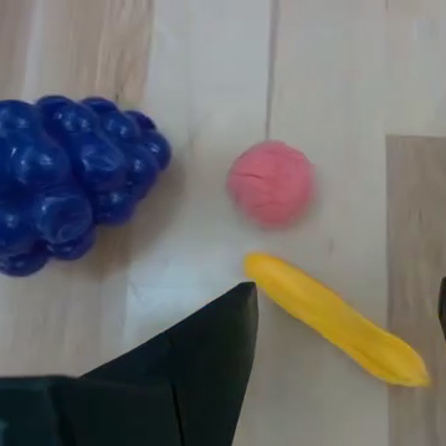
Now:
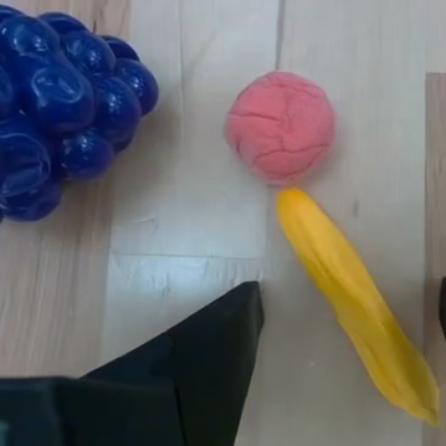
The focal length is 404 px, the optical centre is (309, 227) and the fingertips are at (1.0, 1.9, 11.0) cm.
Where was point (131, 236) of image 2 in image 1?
[145, 270]
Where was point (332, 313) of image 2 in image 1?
[314, 331]
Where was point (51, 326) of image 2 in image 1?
[78, 344]
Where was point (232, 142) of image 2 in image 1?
[233, 195]
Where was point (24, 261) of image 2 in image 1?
[55, 291]
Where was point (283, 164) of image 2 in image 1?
[273, 213]
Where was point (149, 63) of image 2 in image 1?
[163, 131]
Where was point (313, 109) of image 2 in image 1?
[297, 171]
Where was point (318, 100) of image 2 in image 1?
[301, 163]
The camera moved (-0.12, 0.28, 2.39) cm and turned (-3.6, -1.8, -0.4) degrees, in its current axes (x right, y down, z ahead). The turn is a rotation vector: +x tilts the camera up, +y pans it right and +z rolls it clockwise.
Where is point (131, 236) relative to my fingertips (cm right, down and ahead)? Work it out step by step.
Match in image 1: (145, 270)
Lens distortion: small
Without the rotation = (145, 270) rotated by (3.6, 1.8, 0.4) degrees = (160, 243)
Parallax in x = 160 - 131 = 29 px
Pixels from centre = 160 - 309 = -149 px
Depth = (focal length * move right - pixels from centre * move ahead) / parallax = (404 * (-0.12) - (-149) * 2.39) / 29 = (-48.48 - (-356.11)) / 29 = 307.63 / 29 = 10.6 cm
Right of the camera = (x - centre x) * depth / focal length = (131 - 309) * 10.6 / 404 = -4.7 cm
Down from the camera = (y - centre y) * depth / focal length = (236 - 227) * 10.6 / 404 = 0.2 cm
From the fingertips = (right, down, depth) - fingertips = (-4.7, 0.2, 10.6) - (1.0, 1.9, 11.0) = (-5.7, -1.7, -0.4) cm
Between the fingers? no
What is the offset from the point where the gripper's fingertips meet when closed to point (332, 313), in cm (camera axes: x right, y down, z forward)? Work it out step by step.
Match in image 1: (314, 331)
Lens distortion: small
Without the rotation = (314, 331) rotated by (3.6, 1.8, 0.4) degrees = (326, 304)
Parallax in y = 304 - 313 = -9 px, too small to triangulate
Depth by eye: about 10.2 cm
Right of the camera = (x - centre x) * depth / focal length = (332 - 309) * 10.2 / 404 = 0.6 cm
Down from the camera = (y - centre y) * depth / focal length = (313 - 227) * 10.2 / 404 = 2.2 cm
From the fingertips = (right, down, depth) - fingertips = (0.6, 2.2, 10.2) - (1.0, 1.9, 11.0) = (-0.4, 0.3, -0.8) cm
Between the fingers? yes
